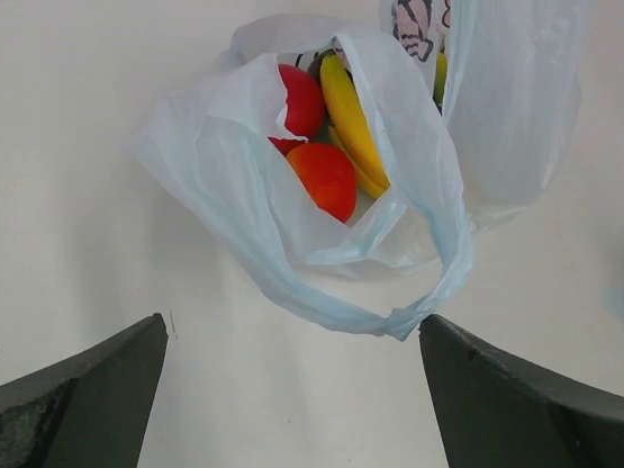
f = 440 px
1. If the gripper was sweeping leftward in the camera view to line up with the yellow banana at (351, 113) and stopped now, which describes its error, stopped short or overshot?
Overshot.
2. If y increases upward from the bottom of the image, is the y of the red round fruit at (303, 100) minus the y of the orange-red round fruit at (325, 179) negative or positive?
Positive.
